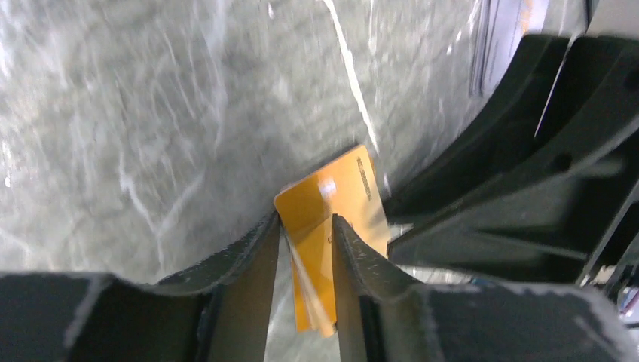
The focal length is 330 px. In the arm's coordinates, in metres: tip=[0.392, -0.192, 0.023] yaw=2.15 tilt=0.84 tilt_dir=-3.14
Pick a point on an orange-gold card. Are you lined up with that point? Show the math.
Orange-gold card: pixel (338, 191)
Where the gripper would land if lowered vertically: (299, 217)
Gap right in the picture: about 0.020 m
Gap up in the picture: about 0.011 m
Picture right, in the arm's axes = (cos(yaw), sin(yaw)) = (cos(2.15), sin(2.15)) = (-0.547, 0.837)
Picture up, in the arm's axes = (-sin(yaw), cos(yaw)) = (-0.837, -0.547)
Move = gap right * picture right + gap up * picture up = 0.020 * (-0.547, 0.837) + 0.011 * (-0.837, -0.547) = (-0.020, 0.011) m
Target = tip + move = (0.392, -0.192) + (-0.020, 0.011) = (0.372, -0.181) m
Distance to move = sqrt((-0.020)^2 + 0.011^2) = 0.023 m
Lined up (within 0.02 m)? 0.023 >= 0.02, so no
